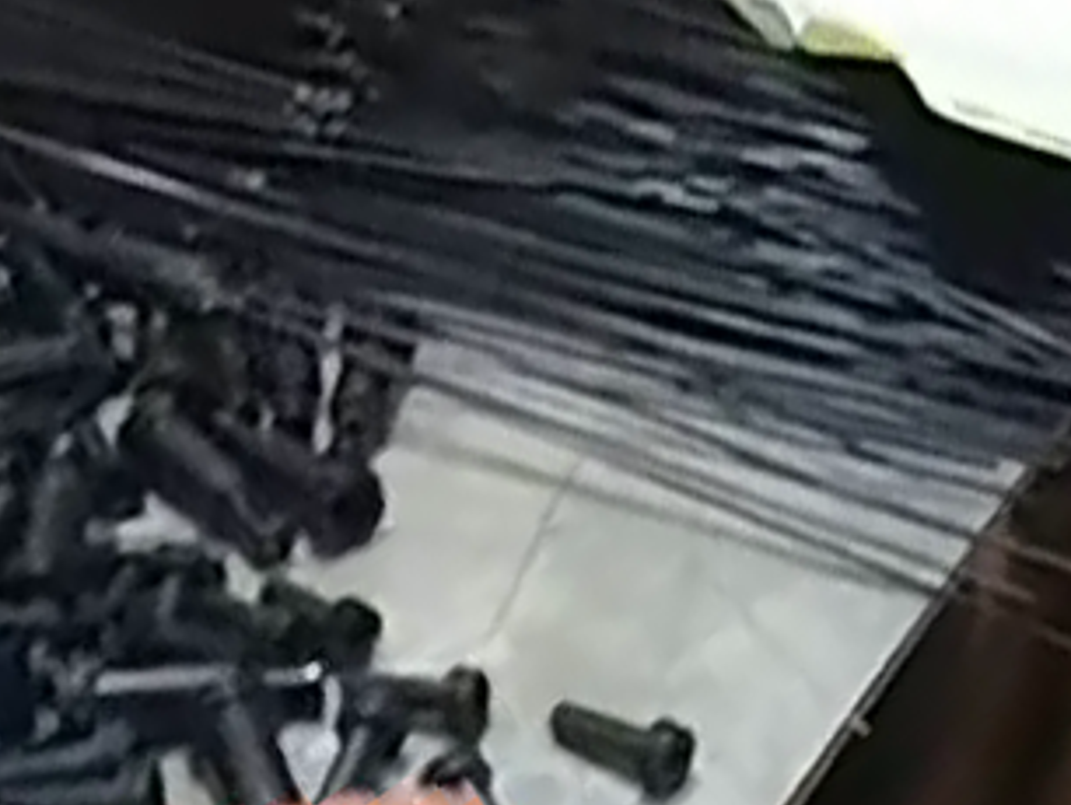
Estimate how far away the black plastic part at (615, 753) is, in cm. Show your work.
Opposite edges: (558, 701), (690, 779)
Actual size ≈ 3.9 cm
Apparent size = √((690 - 558)² + (779 - 701)²) = 153 px
Focal length ≈ 2160 px
Distance from the camera = focal length · actual size / apparent size = 2160 · 3.9 / 153 = 55.1 cm
